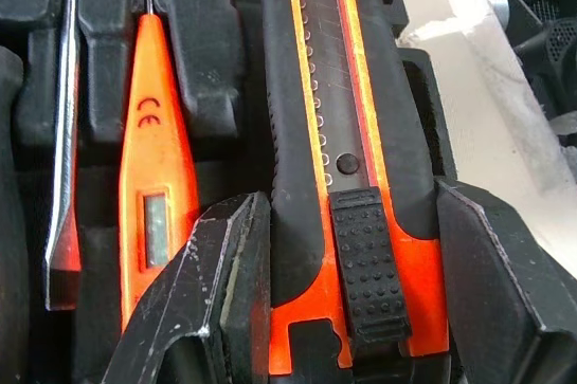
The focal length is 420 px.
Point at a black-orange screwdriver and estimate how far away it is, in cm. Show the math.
Position in the image: (158, 180)
Edges: (124, 147), (190, 147)
Size in pixels = 190 − 124 = 66 px
Physical size ≈ 1.5 cm
Distance from the camera = focal length × physical size ÷ size in pixels = 420 × 1.5 ÷ 66 = 9.5 cm
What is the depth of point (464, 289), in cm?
8.1
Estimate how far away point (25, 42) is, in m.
0.103
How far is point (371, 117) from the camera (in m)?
0.106
